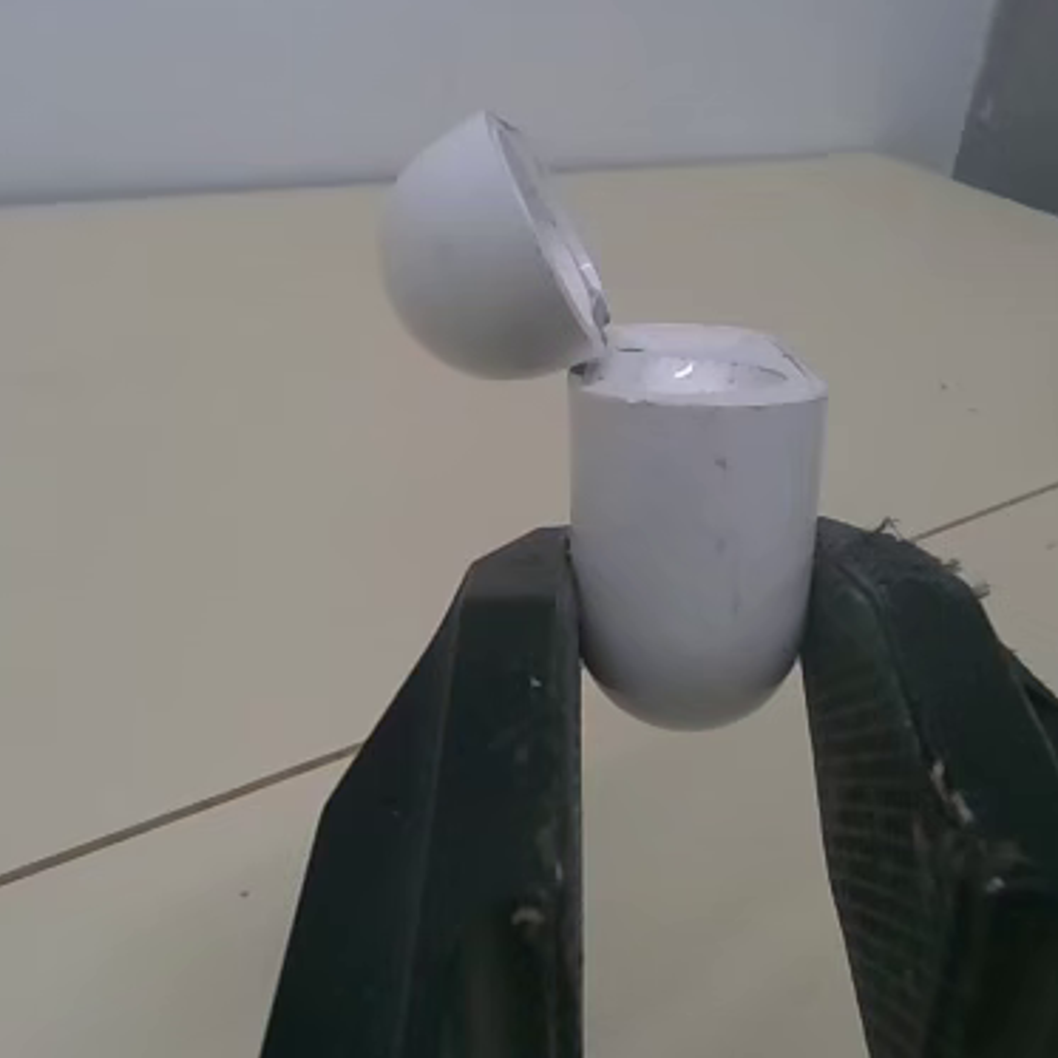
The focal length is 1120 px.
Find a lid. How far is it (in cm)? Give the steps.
Position in the image: (492, 273)
Edge pixels: (422, 153), (540, 373)
Size in pixels = sqrt((540 - 422)^2 + (373 - 153)^2) = 250 px
Actual size ≈ 1.9 cm
Depth = focal length * actual size / size in pixels = 1120 * 1.9 / 250 = 8.5 cm
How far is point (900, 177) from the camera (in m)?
0.819
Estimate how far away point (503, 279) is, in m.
0.081
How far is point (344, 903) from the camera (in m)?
0.061
